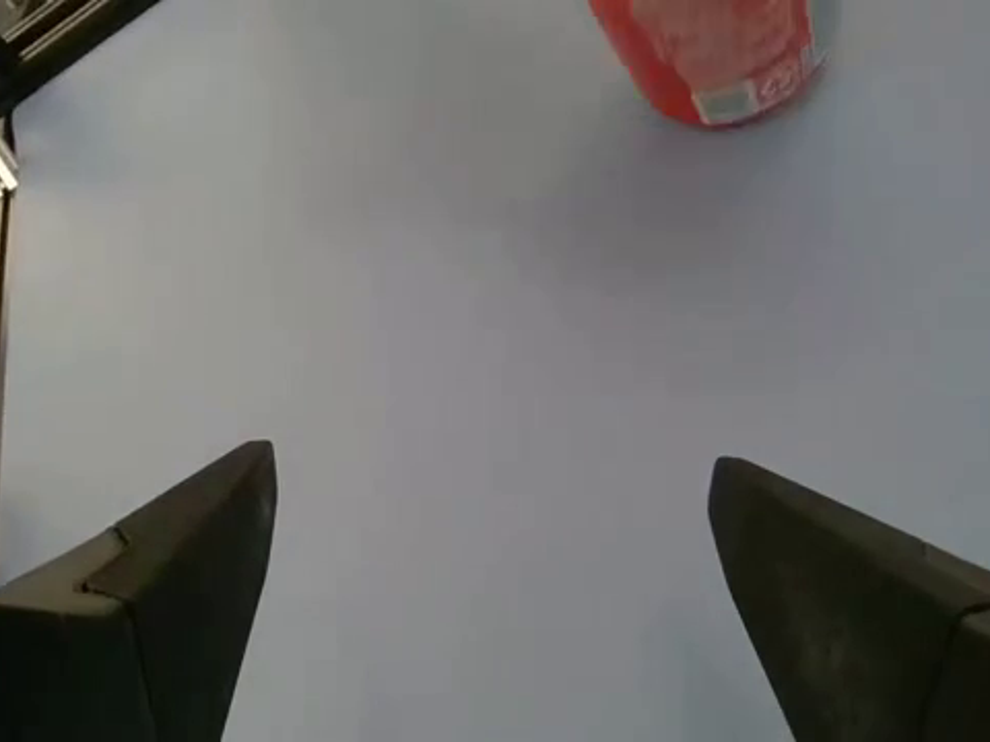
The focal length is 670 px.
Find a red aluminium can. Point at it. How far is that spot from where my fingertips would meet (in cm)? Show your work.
Where the fingertips would meet: at (507, 488), depth: about 10.9 cm
Red aluminium can: at (720, 58), depth: about 19.4 cm
Ahead = object depth - fingertip depth = 19.4 - 10.9 = 8.5 cm
Right of the fingertips: about 7.1 cm
Down from the fingertips: about -11.0 cm
Distance = sqrt(ahead^2 + right^2 + down^2) = sqrt(8.5^2 + 7.1^2 + (-11.0)^2) = 15.6 cm
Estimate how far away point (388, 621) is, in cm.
18.5
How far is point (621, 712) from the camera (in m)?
0.150
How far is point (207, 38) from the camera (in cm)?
41.1
